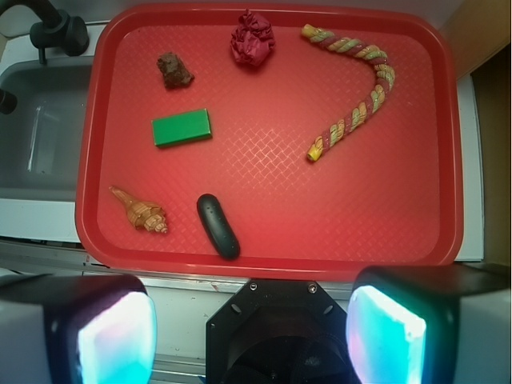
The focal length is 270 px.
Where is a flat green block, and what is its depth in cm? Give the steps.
Pixel: (182, 128)
Edge pixels: (153, 134), (210, 123)
Apparent size = sqrt((210 - 153)**2 + (134 - 123)**2) = 58 px
True size ~ 6.2 cm
Distance = focal length * true size / apparent size = 270 * 6.2 / 58 = 28.9 cm
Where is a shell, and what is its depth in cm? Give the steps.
Pixel: (141, 210)
Edge pixels: (132, 224), (142, 201)
Apparent size = sqrt((142 - 132)**2 + (224 - 201)**2) = 25 px
True size ~ 2.5 cm
Distance = focal length * true size / apparent size = 270 * 2.5 / 25 = 27.0 cm
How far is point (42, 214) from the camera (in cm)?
29.7
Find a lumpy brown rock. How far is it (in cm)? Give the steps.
Pixel: (174, 70)
Edge pixels: (168, 52), (181, 87)
Apparent size = sqrt((181 - 168)**2 + (87 - 52)**2) = 37 px
True size ~ 3.9 cm
Distance = focal length * true size / apparent size = 270 * 3.9 / 37 = 28.5 cm
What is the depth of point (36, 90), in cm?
31.6
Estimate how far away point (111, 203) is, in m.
0.290
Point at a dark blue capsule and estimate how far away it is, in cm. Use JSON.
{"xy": [217, 226], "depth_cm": 25.8}
